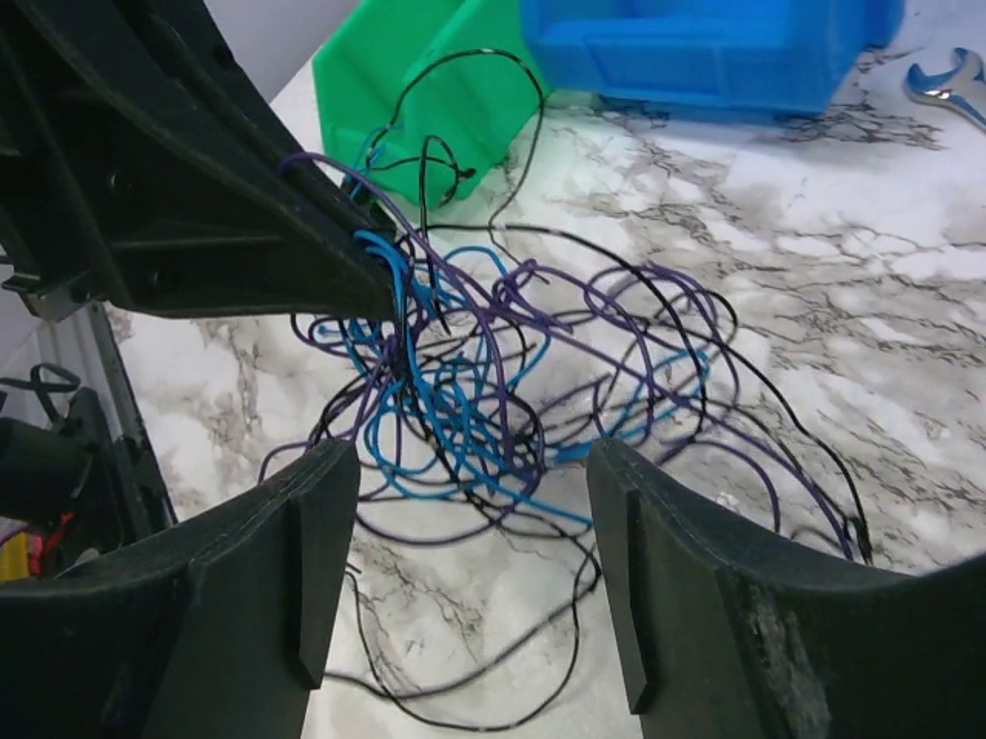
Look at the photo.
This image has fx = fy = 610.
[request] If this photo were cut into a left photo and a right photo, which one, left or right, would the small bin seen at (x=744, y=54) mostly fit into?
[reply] right
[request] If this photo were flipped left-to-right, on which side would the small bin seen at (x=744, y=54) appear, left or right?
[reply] left
